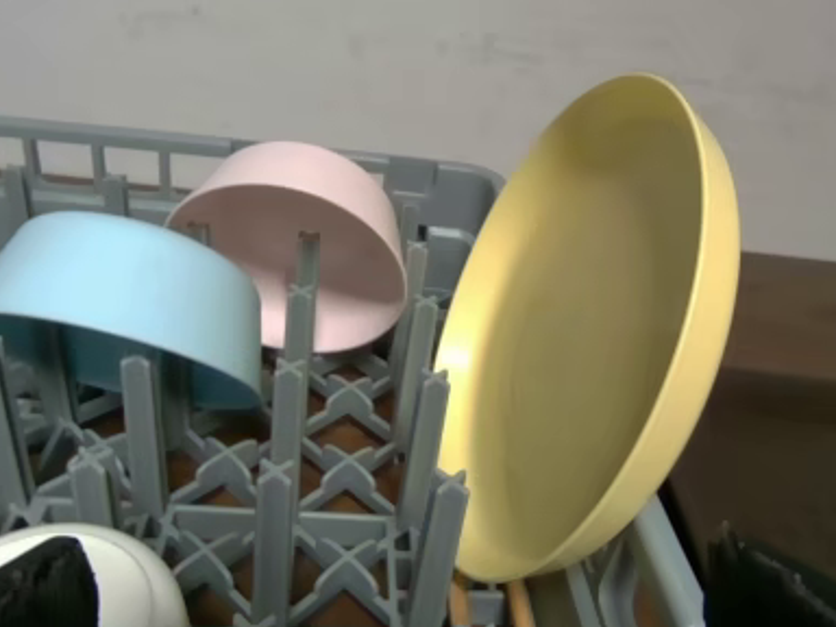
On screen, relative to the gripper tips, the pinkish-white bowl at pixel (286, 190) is higher.
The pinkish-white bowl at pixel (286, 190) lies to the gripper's left.
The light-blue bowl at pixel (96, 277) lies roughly 18.1 centimeters from the fingertips.
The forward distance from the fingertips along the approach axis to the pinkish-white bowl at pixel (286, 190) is 24.1 centimeters.
